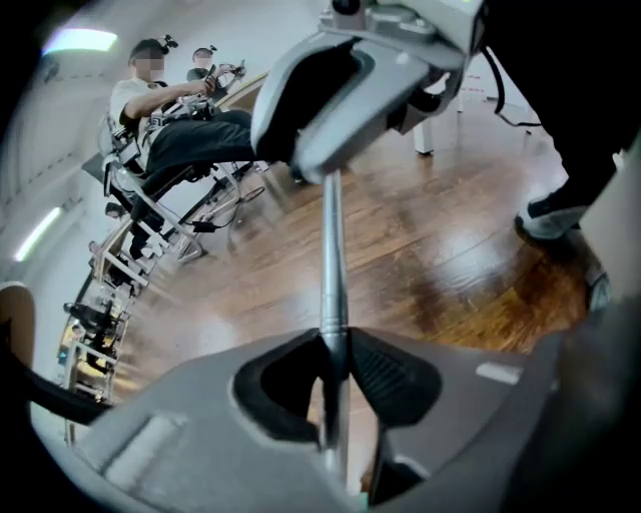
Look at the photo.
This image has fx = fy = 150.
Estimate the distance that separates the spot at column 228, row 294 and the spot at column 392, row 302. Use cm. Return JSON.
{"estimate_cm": 44.0}
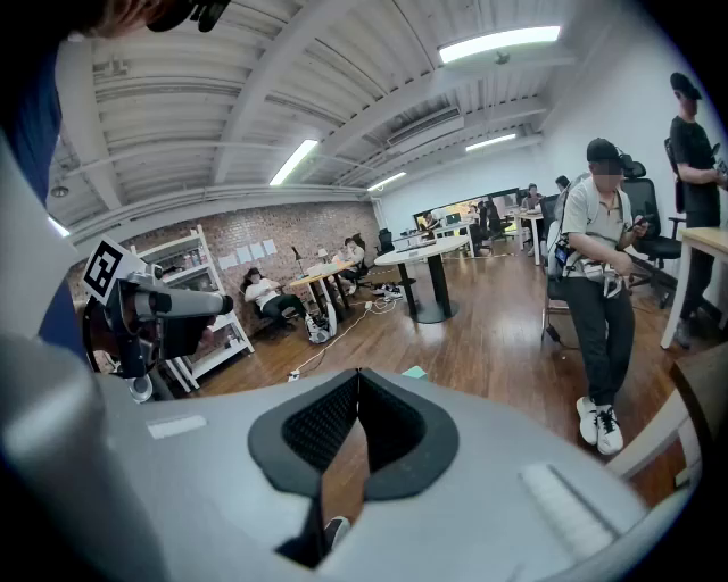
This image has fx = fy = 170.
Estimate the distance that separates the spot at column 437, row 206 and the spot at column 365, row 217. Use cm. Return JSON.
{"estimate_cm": 223.5}
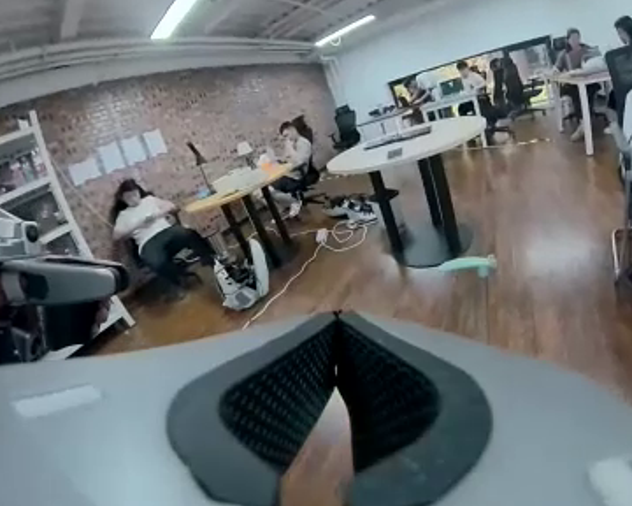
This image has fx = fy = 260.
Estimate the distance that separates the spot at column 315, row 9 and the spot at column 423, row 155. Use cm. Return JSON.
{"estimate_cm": 329.3}
